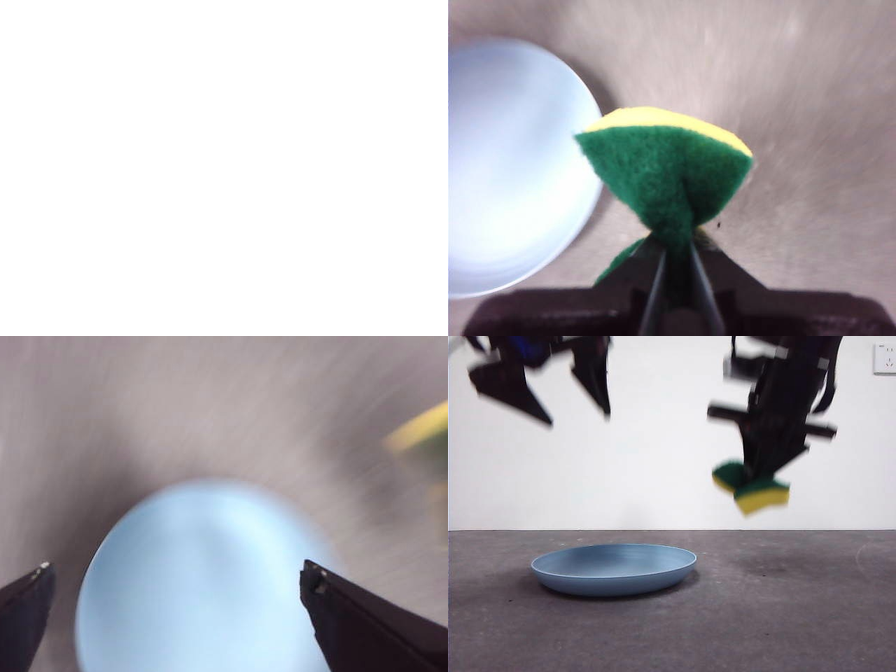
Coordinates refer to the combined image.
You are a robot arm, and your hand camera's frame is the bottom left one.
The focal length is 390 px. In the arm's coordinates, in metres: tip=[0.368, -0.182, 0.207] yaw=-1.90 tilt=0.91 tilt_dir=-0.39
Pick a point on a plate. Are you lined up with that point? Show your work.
Plate: pixel (198, 589)
Where the gripper would land if lowered vertically: (161, 664)
Error right in the image ≈ 0.031 m
Error up in the image ≈ 0.056 m
Image right, in the arm's axes = (cos(yaw), sin(yaw)) = (cos(-1.90), sin(-1.90)) = (-0.323, -0.946)
Image up, in the arm's axes = (-sin(yaw), cos(yaw)) = (0.946, -0.323)
Move = error right * image right + error up * image up = 0.031 * (-0.323, -0.946) + 0.056 * (0.946, -0.323) = (0.043, -0.047) m
New position = tip + move = (0.368, -0.182) + (0.043, -0.047) = (0.411, -0.229) m
Length of the move = sqrt(0.043^2 + (-0.047)^2) = 0.064 m
Lined up (within 0.02 m)? 0.064 >= 0.02, so no
